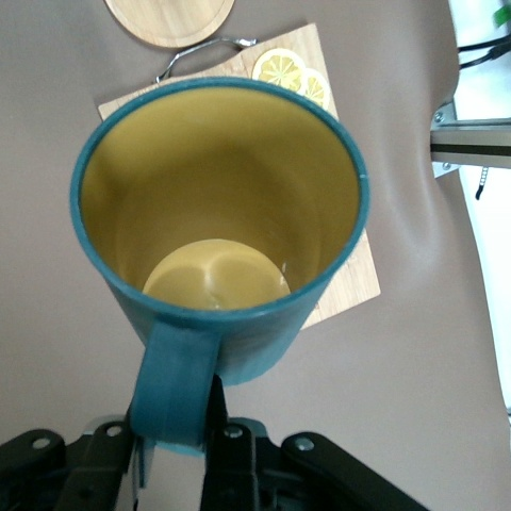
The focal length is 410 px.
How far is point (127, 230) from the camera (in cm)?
15.8
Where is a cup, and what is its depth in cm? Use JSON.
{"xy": [219, 196], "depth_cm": 17.6}
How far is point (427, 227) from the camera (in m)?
0.530
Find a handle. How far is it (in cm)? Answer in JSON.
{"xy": [169, 401], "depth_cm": 10.5}
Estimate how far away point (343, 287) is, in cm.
52.5
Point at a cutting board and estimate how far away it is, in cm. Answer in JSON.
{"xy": [355, 284], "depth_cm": 52.8}
